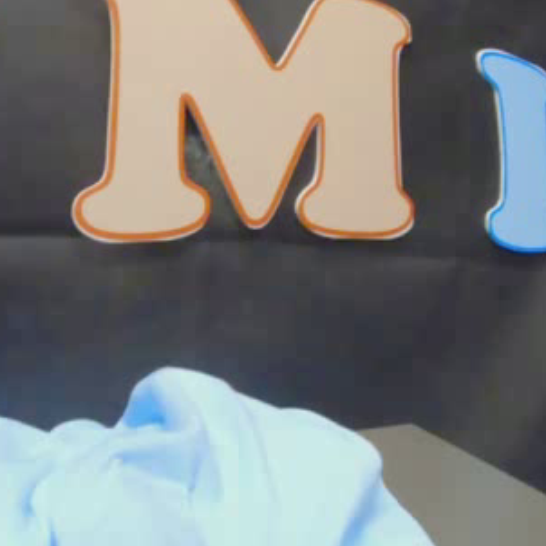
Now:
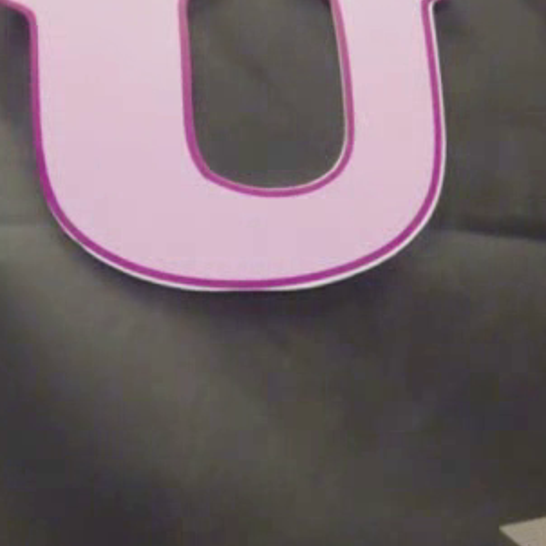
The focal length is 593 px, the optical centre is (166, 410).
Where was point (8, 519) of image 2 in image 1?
out of view
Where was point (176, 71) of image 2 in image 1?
out of view
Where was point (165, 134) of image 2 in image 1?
out of view
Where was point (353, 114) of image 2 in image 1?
out of view
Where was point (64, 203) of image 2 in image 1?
out of view
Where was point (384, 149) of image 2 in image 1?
out of view
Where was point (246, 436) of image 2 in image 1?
out of view
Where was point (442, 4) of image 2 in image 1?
out of view
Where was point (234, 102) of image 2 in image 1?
out of view
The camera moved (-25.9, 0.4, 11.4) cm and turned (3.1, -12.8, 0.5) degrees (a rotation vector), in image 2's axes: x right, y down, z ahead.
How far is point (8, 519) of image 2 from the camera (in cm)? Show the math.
In image 1: out of view, so can't triangulate
Depth ≈ 41.5 cm
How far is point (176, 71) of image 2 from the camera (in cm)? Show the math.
In image 1: out of view, so can't triangulate
Depth ≈ 31.6 cm
